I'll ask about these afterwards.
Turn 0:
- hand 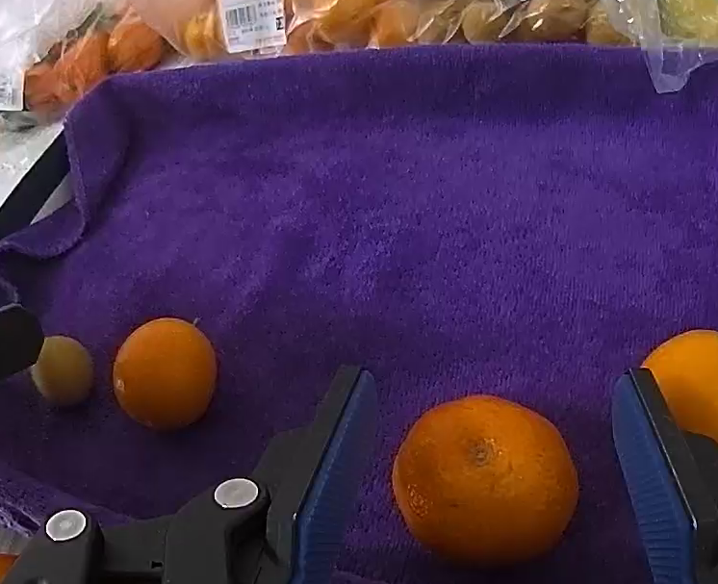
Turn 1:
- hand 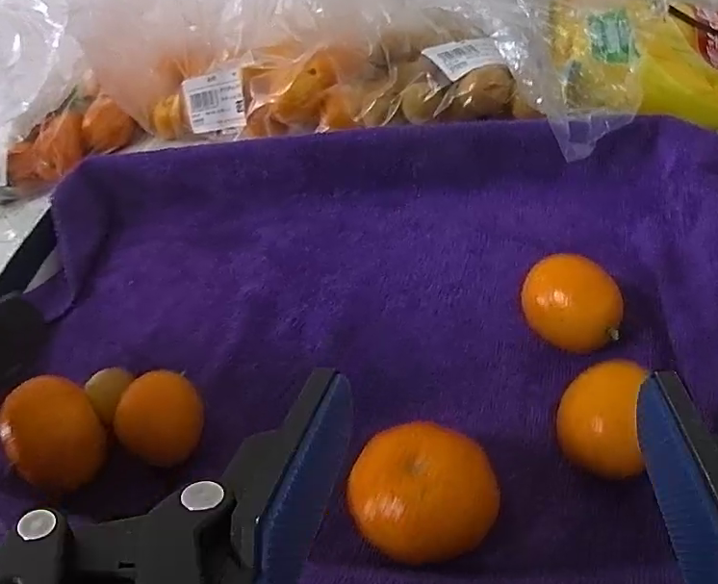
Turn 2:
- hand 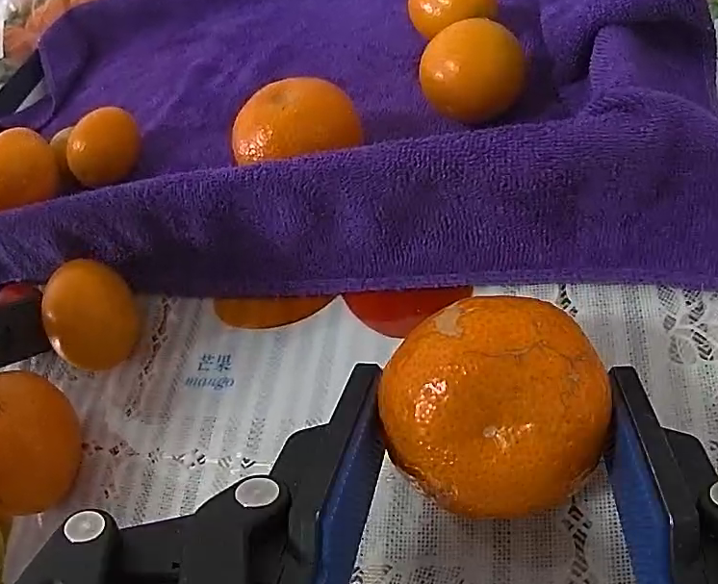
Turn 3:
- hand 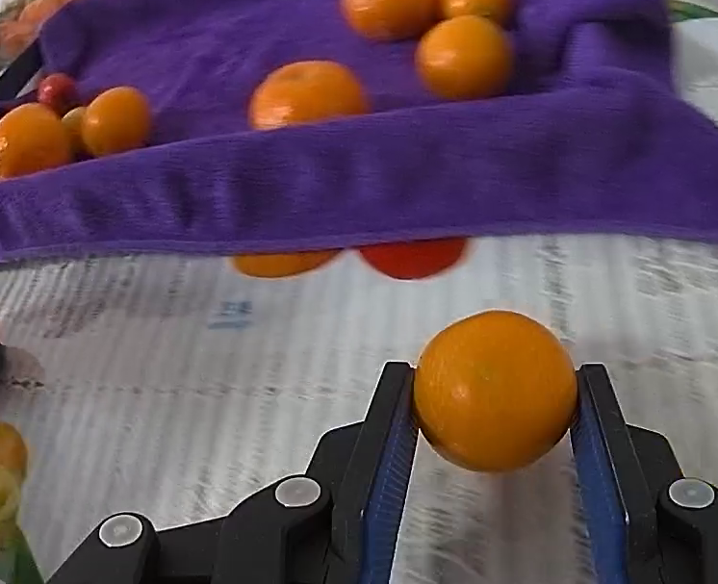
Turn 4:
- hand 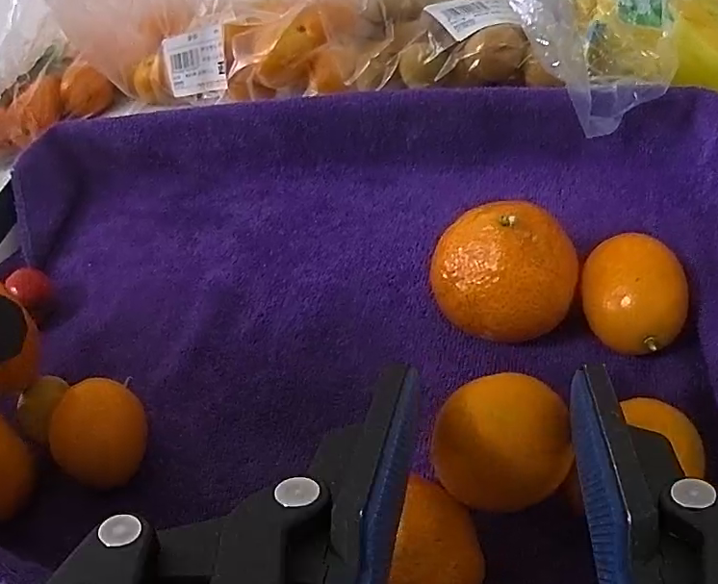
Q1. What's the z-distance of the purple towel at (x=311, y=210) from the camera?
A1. About 24.1 cm

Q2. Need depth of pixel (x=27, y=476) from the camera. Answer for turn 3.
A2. About 16.4 cm

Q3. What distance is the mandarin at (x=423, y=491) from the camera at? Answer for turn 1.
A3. About 14.9 cm

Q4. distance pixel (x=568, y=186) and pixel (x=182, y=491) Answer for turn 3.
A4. About 13.6 cm

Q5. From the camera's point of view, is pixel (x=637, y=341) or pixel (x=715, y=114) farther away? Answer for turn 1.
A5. Pixel (x=715, y=114)

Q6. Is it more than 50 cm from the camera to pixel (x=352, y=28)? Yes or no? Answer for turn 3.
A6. No

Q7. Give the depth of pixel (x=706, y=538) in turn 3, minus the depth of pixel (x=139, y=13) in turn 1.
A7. -22.0 cm

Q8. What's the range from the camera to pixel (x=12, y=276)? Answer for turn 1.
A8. About 27.4 cm

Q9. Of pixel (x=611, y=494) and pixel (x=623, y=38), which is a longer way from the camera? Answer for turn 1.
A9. Pixel (x=623, y=38)

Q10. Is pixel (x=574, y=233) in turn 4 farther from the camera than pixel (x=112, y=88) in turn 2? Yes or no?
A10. No

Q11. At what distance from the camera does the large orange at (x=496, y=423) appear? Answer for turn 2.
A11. About 9.1 cm

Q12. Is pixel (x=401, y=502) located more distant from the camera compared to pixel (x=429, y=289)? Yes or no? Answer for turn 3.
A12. No

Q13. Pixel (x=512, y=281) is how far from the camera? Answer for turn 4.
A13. About 15.9 cm

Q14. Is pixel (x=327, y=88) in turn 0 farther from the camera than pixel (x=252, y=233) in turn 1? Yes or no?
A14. No

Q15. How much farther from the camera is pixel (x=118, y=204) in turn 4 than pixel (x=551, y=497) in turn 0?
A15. 16.3 cm

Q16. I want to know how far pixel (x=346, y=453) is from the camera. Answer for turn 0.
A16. About 9.8 cm

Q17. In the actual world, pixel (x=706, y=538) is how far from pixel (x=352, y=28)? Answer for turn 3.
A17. About 27.0 cm

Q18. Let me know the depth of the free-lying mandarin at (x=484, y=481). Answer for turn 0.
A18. About 11.7 cm

